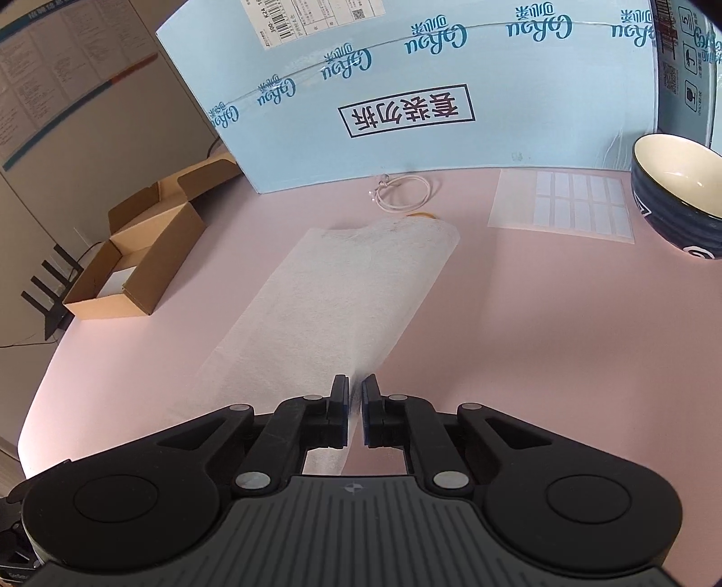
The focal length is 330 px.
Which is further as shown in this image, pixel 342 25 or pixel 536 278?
pixel 342 25

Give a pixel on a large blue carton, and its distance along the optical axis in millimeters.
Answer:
(429, 104), 261 millimeters

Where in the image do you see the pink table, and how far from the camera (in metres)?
(518,361), 0.169 metres

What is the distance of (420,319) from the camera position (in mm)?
214

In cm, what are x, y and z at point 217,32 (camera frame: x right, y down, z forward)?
(-13.8, -28.0, 24.5)

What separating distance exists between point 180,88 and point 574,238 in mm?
2269

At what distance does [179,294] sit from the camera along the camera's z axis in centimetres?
36.1

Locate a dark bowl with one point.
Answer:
(677,193)

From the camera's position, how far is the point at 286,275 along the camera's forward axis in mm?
293

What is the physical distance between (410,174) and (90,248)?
156.9cm

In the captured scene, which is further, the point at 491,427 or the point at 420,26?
the point at 420,26

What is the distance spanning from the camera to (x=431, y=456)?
64mm

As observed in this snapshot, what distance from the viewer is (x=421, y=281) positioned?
9.01 inches

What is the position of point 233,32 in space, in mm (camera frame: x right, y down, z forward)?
(-119, -274, 244)

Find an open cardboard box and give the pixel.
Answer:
(131,275)

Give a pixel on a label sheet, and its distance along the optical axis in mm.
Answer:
(568, 206), 220 mm

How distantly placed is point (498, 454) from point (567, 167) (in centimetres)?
29.8

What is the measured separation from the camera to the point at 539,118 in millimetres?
225

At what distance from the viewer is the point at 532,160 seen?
0.854ft

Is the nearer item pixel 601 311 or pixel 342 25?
pixel 601 311

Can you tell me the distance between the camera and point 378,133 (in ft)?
1.005

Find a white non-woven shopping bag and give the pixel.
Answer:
(342, 289)

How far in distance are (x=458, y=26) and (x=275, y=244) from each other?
27.2cm
